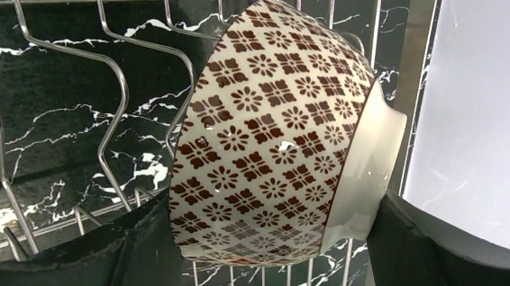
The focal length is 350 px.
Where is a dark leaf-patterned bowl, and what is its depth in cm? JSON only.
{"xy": [291, 137], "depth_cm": 9.6}
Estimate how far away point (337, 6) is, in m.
0.282
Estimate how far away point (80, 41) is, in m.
0.182
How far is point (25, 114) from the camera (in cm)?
17.8
